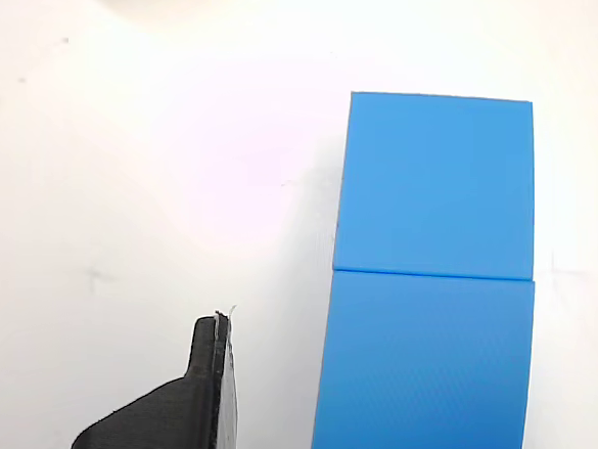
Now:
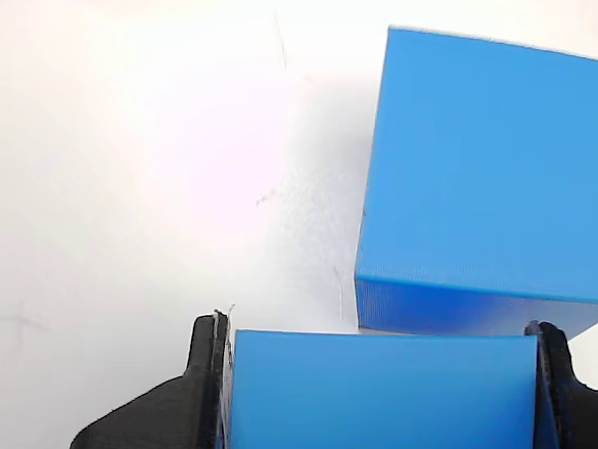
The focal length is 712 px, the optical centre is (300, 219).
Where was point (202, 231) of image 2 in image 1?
[237, 210]
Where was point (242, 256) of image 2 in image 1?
[266, 228]
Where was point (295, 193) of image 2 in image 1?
[307, 182]
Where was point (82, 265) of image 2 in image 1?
[146, 235]
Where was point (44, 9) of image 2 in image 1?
[113, 38]
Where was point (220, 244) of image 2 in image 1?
[250, 219]
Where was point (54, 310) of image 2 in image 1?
[124, 269]
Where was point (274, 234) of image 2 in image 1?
[290, 212]
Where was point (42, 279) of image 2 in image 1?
[115, 246]
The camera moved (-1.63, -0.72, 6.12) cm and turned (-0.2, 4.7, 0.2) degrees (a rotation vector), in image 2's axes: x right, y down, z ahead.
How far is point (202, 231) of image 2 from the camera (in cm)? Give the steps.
Match in image 1: (237, 210)
Lens distortion: small
Corrected for the turn = (237, 210) rotated by (0.2, -4.7, -0.2) degrees = (178, 208)
Disparity in x = 178 - 202 = -24 px
Pixels from centre = 178 - 300 = -122 px
Depth = (focal length · move right - pixels from centre · move ahead) / disparity = (712 · (-1.63) - (-122) · 6.12) / (-24) = (-1160.56 - (-746.64)) / (-24) = -413.92 / (-24) = 17.2 cm
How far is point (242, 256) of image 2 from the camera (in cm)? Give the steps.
Match in image 1: (266, 228)
Lens distortion: small
Corrected for the turn = (266, 228) rotated by (0.2, -4.7, -0.2) degrees = (207, 226)
Disparity in x = 207 - 242 = -35 px
Pixels from centre = 207 - 300 = -93 px
Depth = (focal length · move right - pixels from centre · move ahead) / disparity = (712 · (-1.63) - (-93) · 6.12) / (-35) = (-1160.56 - (-569.16)) / (-35) = -591.4 / (-35) = 16.9 cm
